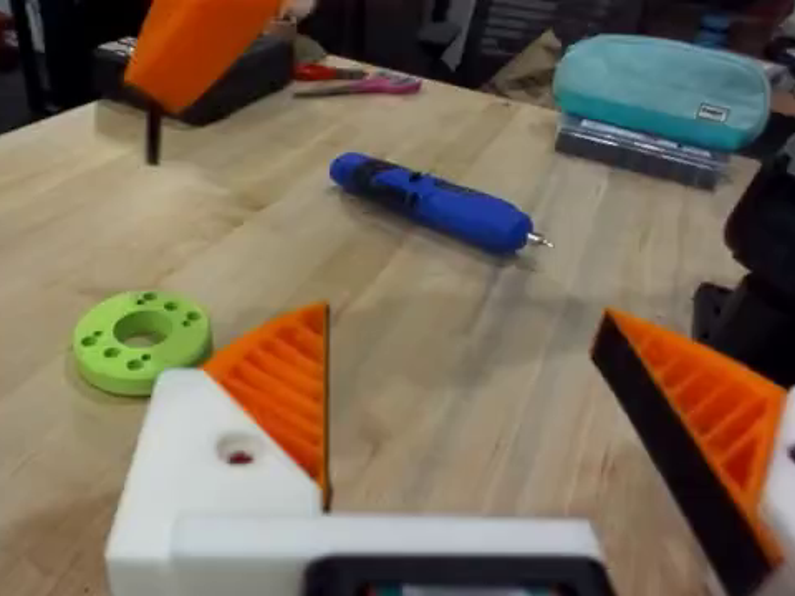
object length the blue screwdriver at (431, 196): 22.3 cm
